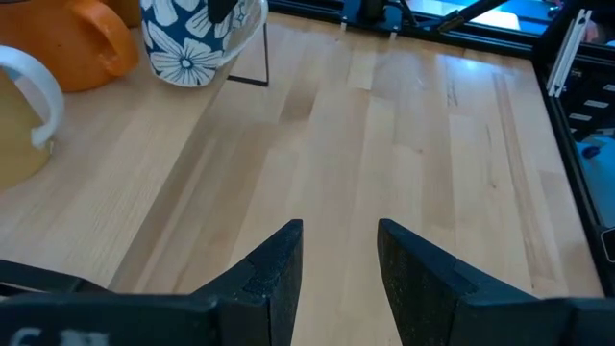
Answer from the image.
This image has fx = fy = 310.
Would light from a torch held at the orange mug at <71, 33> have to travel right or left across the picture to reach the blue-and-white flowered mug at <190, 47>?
Right.
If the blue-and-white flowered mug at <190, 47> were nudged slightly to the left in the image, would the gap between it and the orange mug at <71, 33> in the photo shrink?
Yes.
